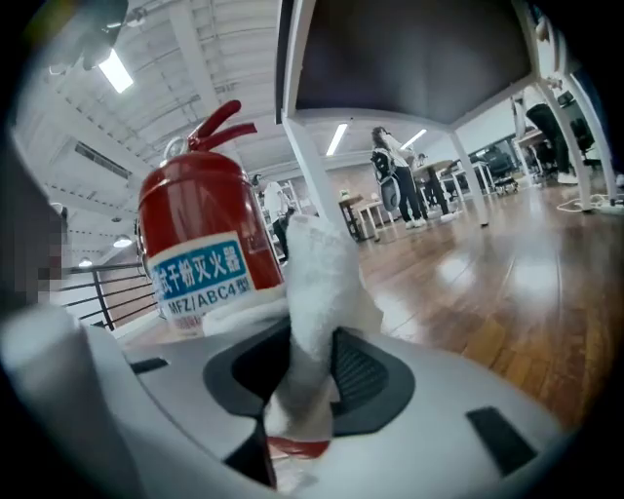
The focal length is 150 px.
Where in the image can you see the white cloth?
[317, 284]

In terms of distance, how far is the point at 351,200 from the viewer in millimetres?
2325

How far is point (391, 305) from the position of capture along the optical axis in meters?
0.422

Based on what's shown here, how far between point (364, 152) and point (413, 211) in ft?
12.148

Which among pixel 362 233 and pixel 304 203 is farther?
pixel 304 203

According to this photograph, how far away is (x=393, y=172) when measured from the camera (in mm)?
1599

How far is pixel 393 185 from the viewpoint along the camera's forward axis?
1644 mm

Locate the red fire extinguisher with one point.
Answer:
(200, 244)

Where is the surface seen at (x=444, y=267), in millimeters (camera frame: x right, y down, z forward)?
(545, 84, 482)

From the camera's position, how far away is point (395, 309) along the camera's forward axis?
39.3 centimetres

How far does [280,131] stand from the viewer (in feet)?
9.212

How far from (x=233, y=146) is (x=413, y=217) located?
3388 mm

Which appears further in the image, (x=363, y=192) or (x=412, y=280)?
(x=363, y=192)

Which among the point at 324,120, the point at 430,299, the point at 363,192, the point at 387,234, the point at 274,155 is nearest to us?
the point at 430,299

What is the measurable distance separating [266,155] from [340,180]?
2.295 metres

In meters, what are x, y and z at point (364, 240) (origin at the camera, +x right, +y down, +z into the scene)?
(0.888, -0.117, 2.394)

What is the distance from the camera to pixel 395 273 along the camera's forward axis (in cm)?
65.2

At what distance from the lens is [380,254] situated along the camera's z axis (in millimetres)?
1101

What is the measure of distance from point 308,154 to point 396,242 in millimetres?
1276
